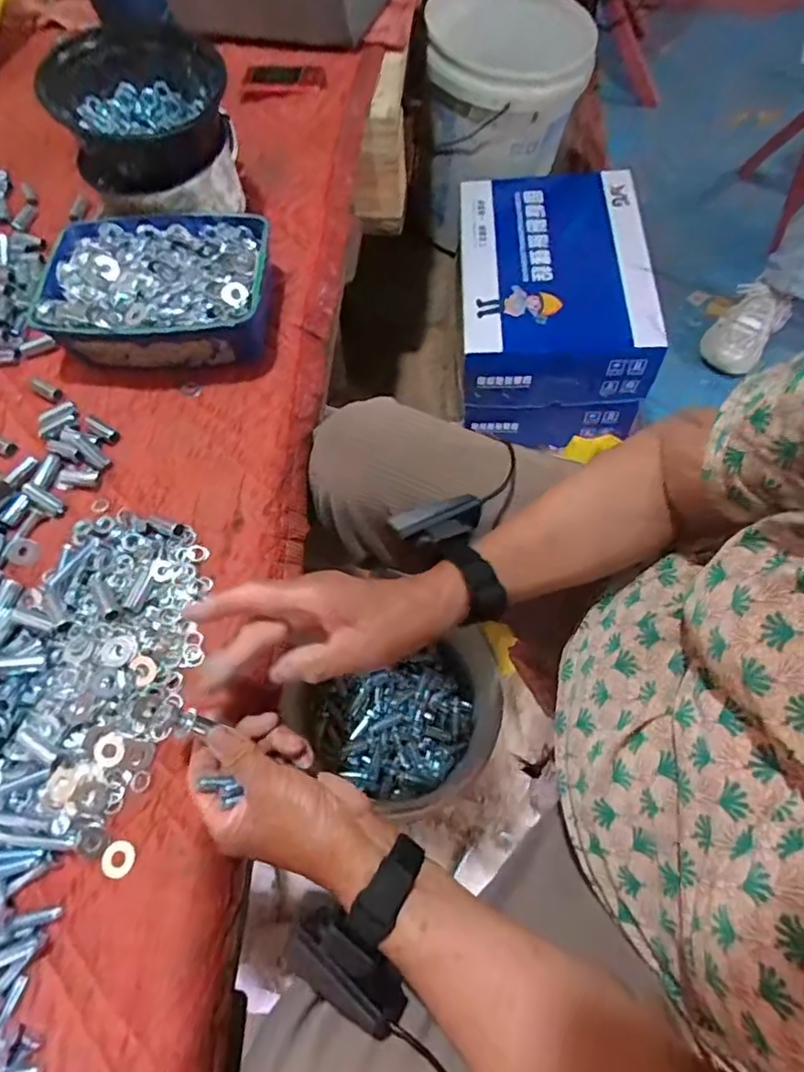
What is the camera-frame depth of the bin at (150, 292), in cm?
55.3
